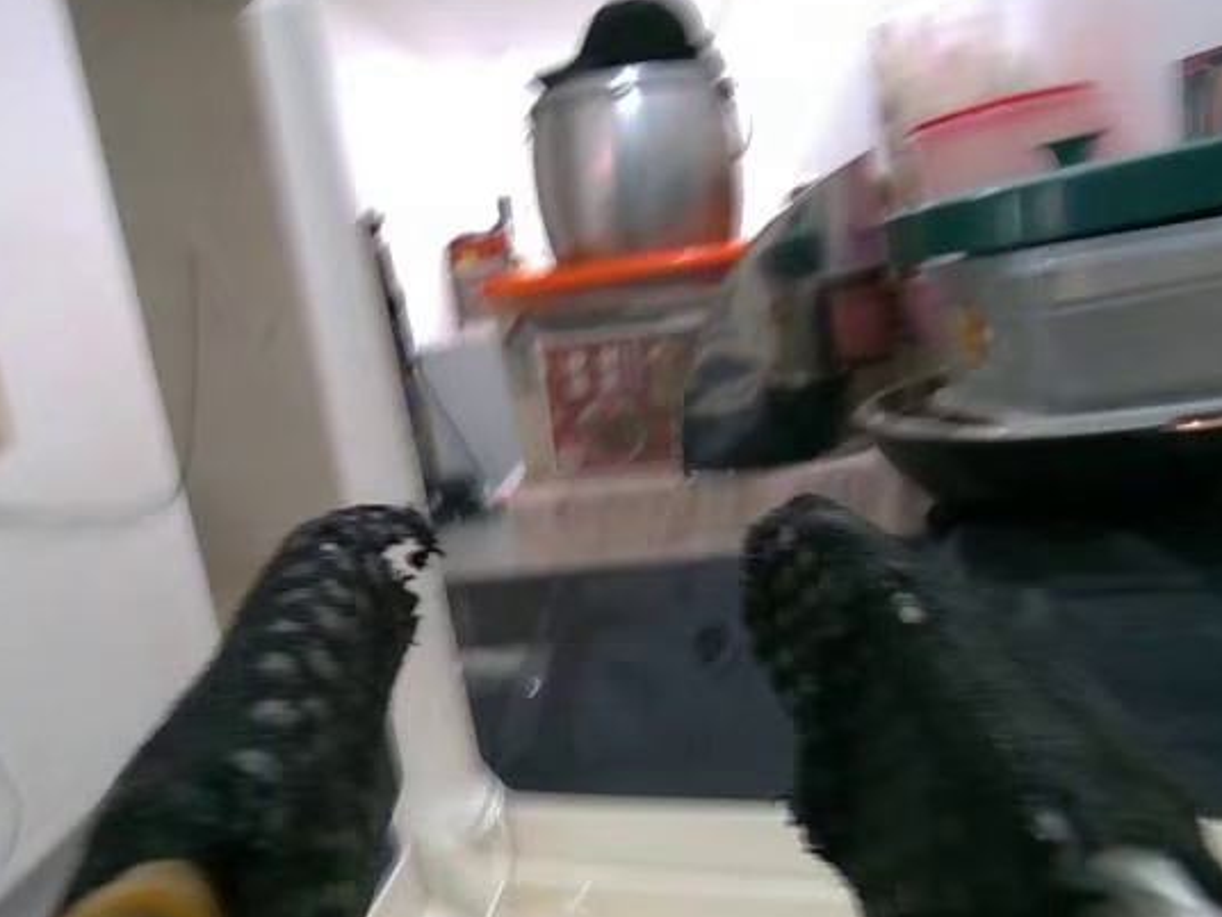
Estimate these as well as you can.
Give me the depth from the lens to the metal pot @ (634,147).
42.7 in.

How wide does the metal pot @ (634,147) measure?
10.1 in.

